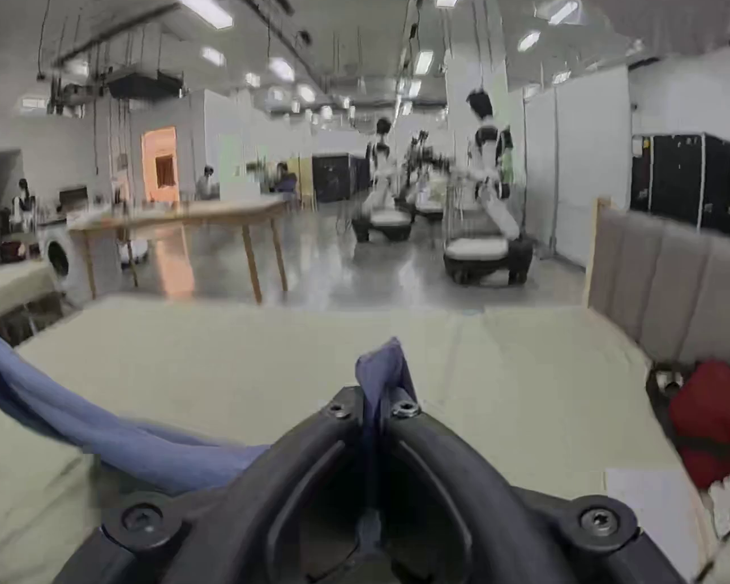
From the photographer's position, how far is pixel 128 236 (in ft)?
8.103

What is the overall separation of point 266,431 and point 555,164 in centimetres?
328.1

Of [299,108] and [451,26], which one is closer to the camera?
[451,26]

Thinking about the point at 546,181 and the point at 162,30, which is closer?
the point at 546,181

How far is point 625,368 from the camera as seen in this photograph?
588 mm

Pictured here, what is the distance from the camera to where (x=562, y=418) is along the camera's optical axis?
51.0 centimetres

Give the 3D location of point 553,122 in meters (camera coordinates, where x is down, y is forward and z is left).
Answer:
(-1.629, 2.505, -1.878)

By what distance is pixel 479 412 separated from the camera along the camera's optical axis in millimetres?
569

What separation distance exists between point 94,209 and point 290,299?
77.69 inches

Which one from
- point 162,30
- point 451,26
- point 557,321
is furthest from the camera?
point 162,30

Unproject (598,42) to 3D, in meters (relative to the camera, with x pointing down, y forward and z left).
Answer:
(-6.121, 4.931, -5.997)

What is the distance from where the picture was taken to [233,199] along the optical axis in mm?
1914

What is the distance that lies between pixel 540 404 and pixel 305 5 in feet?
26.150

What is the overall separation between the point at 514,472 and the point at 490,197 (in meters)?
2.184

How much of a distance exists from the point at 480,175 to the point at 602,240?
1.401m

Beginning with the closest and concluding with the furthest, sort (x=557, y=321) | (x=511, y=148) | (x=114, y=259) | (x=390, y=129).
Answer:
(x=557, y=321) < (x=511, y=148) < (x=114, y=259) < (x=390, y=129)

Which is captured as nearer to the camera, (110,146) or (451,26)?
(451,26)

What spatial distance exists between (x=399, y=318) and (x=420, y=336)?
0.138m

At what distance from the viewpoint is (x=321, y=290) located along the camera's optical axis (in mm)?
2533

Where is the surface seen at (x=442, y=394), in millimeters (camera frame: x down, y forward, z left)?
(214, 633, -158)

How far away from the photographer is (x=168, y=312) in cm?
106.9

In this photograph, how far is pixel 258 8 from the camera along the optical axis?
10.813ft

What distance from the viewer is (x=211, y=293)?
2.540 m
